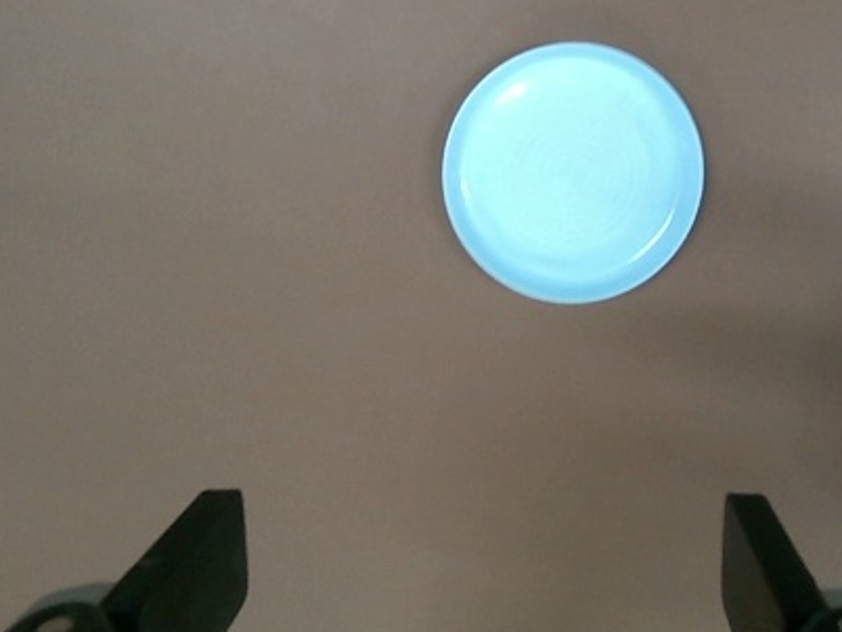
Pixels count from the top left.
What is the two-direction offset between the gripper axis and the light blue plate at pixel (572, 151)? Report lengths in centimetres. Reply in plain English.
The sideways and vertical offset from the gripper's axis to the light blue plate at pixel (572, 151) is 3.7 cm right and 8.3 cm up.
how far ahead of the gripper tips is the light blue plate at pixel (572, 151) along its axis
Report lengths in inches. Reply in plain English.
The axial distance from the jaws to the light blue plate at pixel (572, 151) is 17.1 in.
